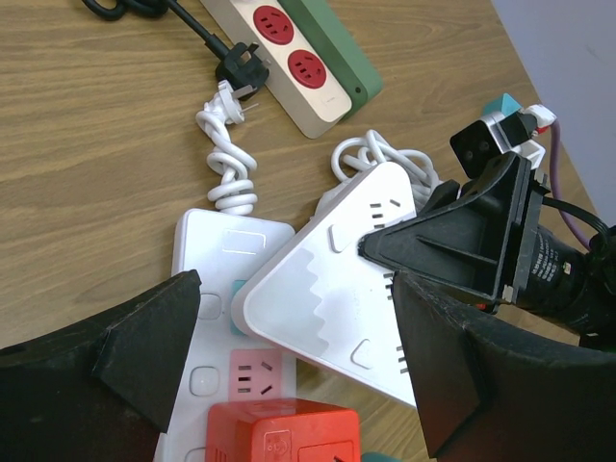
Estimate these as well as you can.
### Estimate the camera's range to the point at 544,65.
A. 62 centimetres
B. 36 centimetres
A. 62 centimetres

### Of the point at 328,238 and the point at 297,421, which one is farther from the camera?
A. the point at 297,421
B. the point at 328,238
B. the point at 328,238

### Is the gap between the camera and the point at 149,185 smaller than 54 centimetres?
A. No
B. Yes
B. Yes

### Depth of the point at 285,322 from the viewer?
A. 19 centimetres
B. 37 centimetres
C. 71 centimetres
A. 19 centimetres

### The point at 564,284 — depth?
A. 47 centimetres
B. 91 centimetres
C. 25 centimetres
C. 25 centimetres

